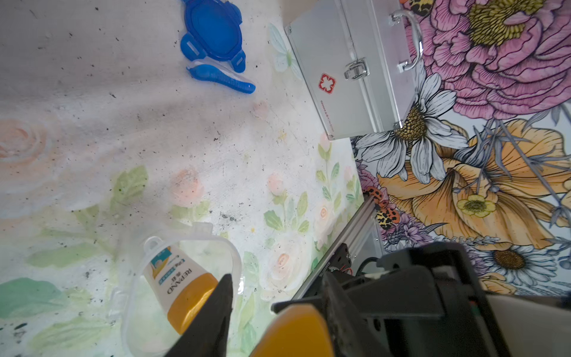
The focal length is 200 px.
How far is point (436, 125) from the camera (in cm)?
47.8
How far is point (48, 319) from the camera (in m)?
0.185
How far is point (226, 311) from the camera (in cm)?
8.1
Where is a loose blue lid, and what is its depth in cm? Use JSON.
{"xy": [213, 27], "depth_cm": 29.8}
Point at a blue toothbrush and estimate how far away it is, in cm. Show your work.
Pixel: (222, 79)
Endpoints: (188, 68), (255, 87)
Size in pixels = sqrt((255 - 188)^2 + (87 - 68)^2) = 70 px
Actual size ≈ 10.3 cm
Depth = focal length * actual size / size in pixels = 200 * 10.3 / 70 = 29.4 cm
